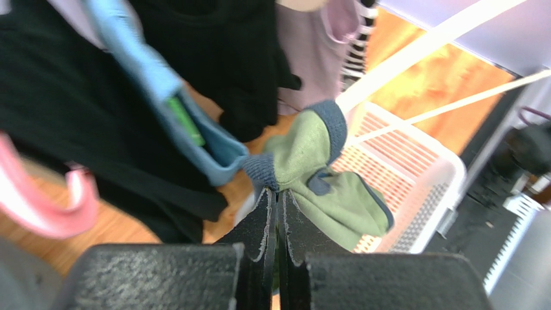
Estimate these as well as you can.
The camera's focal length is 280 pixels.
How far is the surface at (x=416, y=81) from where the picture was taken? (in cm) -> approximately 67.8 centimetres
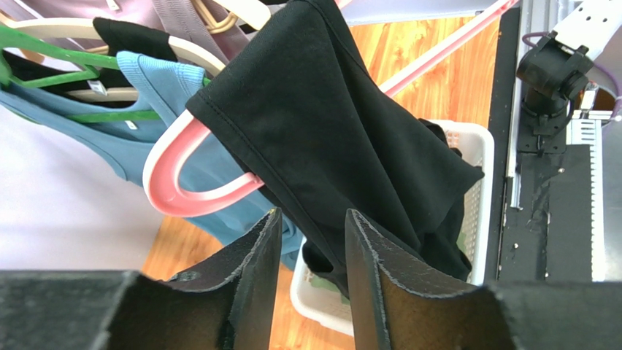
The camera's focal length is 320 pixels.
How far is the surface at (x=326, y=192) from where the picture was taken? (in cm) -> approximately 19.7 centimetres
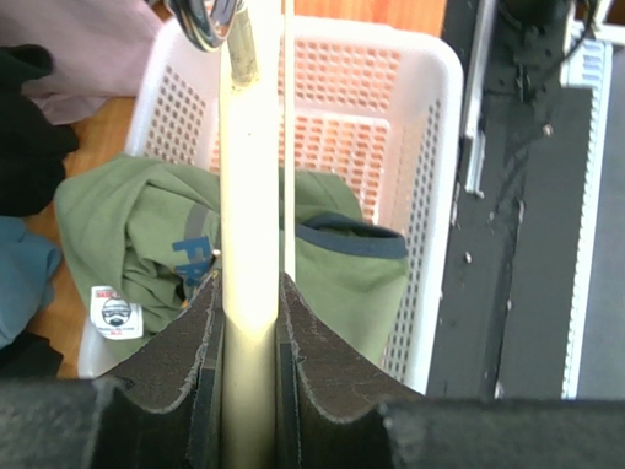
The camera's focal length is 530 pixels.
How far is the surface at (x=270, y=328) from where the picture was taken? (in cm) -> approximately 11.0 centimetres
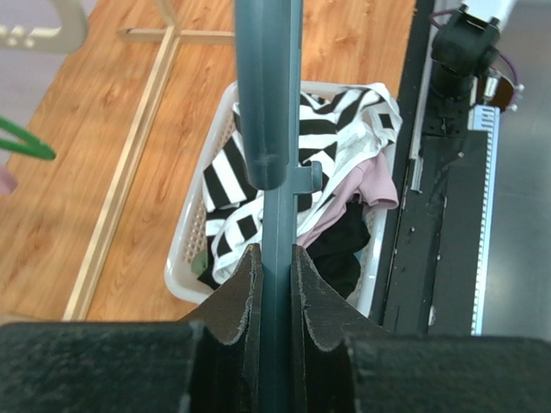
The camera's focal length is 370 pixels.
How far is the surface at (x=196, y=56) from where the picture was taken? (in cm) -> approximately 75.6 centimetres
